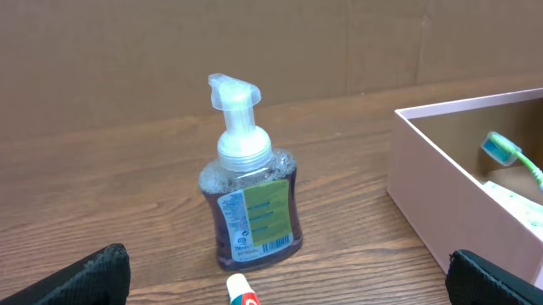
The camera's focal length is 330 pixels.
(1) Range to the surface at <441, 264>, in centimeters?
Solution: 28 centimeters.
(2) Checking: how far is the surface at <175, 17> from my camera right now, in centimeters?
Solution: 53 centimeters.
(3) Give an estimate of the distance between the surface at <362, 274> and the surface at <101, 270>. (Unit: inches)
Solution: 10 inches.
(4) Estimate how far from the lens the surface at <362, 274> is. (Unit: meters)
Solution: 0.28 meters.
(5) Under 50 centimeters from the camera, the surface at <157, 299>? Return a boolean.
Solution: True
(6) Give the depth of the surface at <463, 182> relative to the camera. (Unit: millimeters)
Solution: 226 millimeters.
